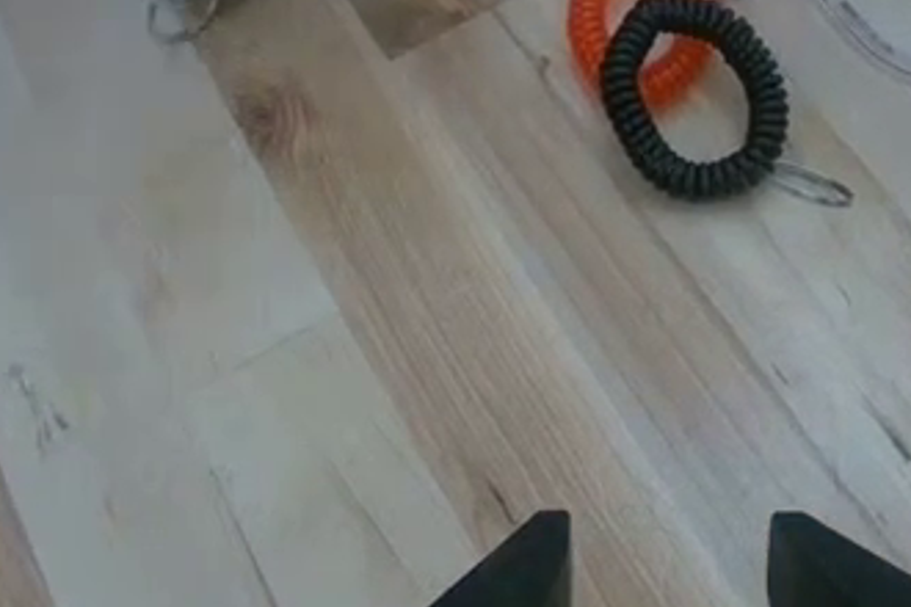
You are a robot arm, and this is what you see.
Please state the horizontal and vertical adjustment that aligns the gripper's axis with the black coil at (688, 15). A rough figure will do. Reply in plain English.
The alignment correction needed for the black coil at (688, 15) in the gripper's frame is 1 cm right and 6 cm up.

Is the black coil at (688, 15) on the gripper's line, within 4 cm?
No

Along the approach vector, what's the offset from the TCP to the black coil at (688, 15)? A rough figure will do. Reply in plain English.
Counting only the direction the gripper points, the black coil at (688, 15) is ahead of the jaw tips by 15 cm.

